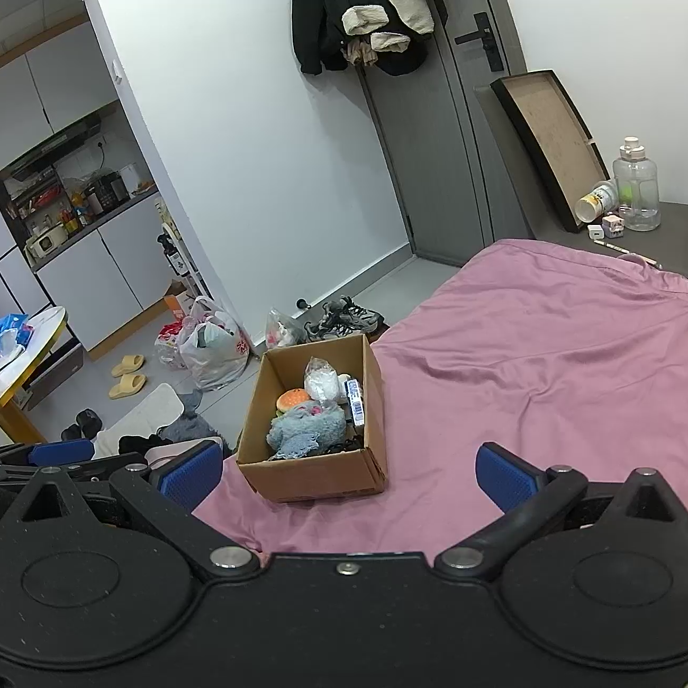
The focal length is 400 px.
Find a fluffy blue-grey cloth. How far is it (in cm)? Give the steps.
Pixel: (320, 426)
Edge pixels: (267, 438), (345, 419)
Size in pixels = sqrt((345 - 267)^2 + (438 - 419)^2) = 80 px
Real size ≈ 10.6 cm
Depth = focal length * real size / size in pixels = 400 * 10.6 / 80 = 53.0 cm
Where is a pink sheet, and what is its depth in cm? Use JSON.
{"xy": [605, 366], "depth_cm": 46.7}
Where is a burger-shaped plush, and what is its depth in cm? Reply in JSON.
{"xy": [293, 397], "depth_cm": 57.5}
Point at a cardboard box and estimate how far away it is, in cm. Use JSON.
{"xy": [350, 474], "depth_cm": 42.6}
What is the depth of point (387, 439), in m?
0.521
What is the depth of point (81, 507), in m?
0.061
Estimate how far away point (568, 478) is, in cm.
8.0
